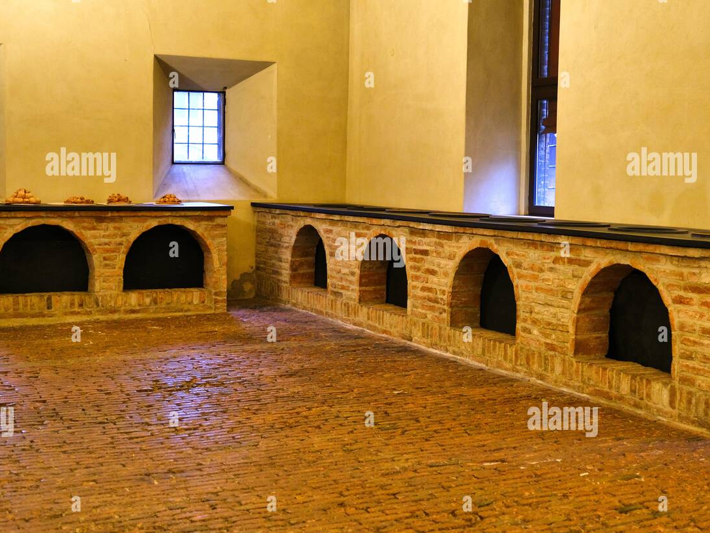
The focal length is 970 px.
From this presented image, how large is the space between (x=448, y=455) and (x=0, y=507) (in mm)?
2553

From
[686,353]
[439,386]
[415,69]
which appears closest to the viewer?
[686,353]

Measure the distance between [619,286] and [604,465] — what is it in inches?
88.0

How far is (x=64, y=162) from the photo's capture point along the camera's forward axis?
12.0m

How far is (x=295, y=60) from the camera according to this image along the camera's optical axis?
43.2ft

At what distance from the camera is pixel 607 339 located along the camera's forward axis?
300 inches

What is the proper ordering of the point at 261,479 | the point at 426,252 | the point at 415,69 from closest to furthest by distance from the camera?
the point at 261,479 → the point at 426,252 → the point at 415,69

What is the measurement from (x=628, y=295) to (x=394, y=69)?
5702 millimetres

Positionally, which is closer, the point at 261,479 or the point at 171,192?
the point at 261,479

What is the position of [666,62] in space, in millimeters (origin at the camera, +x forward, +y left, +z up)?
(8266, -2667, 1746)

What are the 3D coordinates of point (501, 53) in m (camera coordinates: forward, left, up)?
(10.87, -1.64, 2.39)

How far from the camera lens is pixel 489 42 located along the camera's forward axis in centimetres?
1080

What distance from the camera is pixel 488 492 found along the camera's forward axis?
517cm

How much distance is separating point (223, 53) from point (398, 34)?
235 cm

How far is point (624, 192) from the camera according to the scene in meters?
8.72

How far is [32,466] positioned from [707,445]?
4.09 meters

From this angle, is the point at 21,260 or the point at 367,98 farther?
the point at 367,98

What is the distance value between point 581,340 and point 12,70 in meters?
7.67

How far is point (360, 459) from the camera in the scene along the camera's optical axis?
226 inches

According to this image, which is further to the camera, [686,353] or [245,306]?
[245,306]

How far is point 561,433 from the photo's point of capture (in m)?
6.37

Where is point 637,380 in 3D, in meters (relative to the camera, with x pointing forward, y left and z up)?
(6.91, -2.03, -0.82)

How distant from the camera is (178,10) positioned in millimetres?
12453
